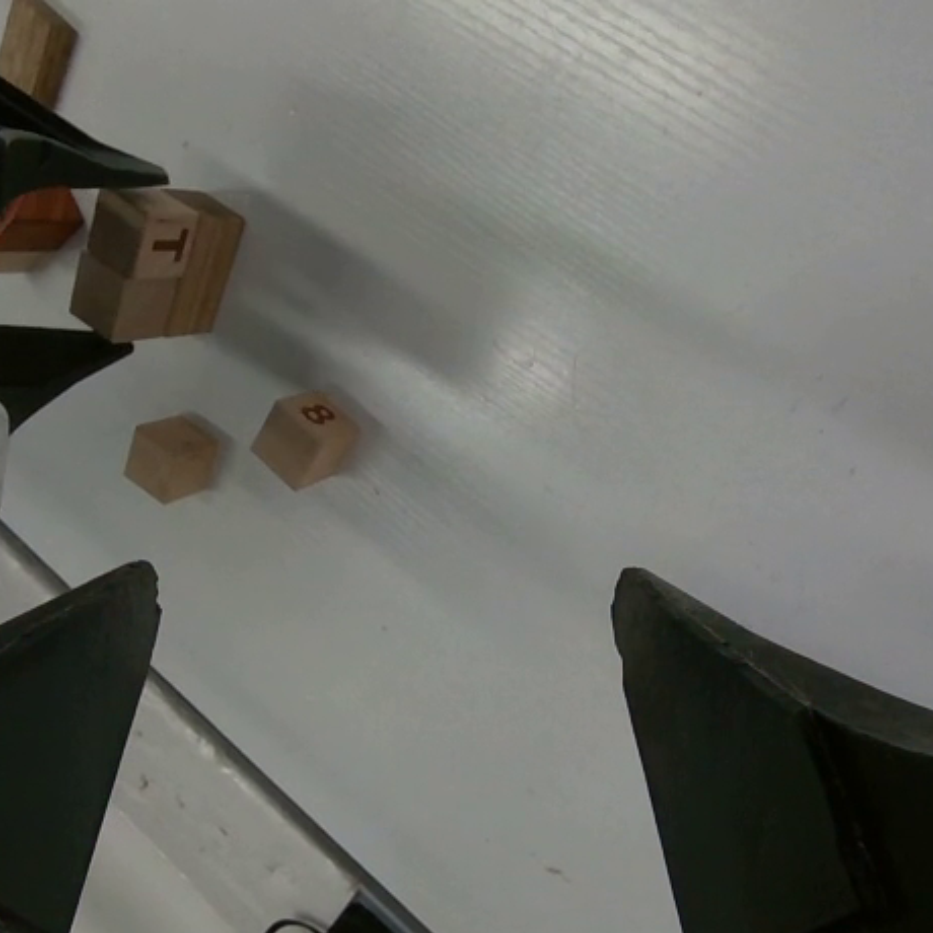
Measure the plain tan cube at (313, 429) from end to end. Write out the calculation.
Real span: about 4.1 cm
Edge pixels: (274, 471), (336, 405)
Apparent span = sqrt((336 - 274)^2 + (471 - 405)^2) = 91 px
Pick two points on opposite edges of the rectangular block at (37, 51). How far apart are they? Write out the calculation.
Real span: about 3.3 cm
Edge pixels: (2, 40), (68, 61)
Apparent span = sqrt((68 - 2)^2 + (61 - 40)^2) = 69 px
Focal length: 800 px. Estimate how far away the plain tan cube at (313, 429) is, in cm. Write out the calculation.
Depth = focal length * real span / apparent span = 800 * 4.1 / 91 = 36.0 cm
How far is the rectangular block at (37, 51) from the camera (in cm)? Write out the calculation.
Depth = focal length * real span / apparent span = 800 * 3.3 / 69 = 38.3 cm
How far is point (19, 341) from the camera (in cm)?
33.2
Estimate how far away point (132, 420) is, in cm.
43.3
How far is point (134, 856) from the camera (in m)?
0.566
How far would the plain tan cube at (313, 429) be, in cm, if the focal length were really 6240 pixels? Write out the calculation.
Depth = focal length * real span / apparent span = 6240 * 4.1 / 91 = 281.1 cm
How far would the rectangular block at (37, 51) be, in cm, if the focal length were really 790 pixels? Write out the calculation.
Depth = focal length * real span / apparent span = 790 * 3.3 / 69 = 37.8 cm
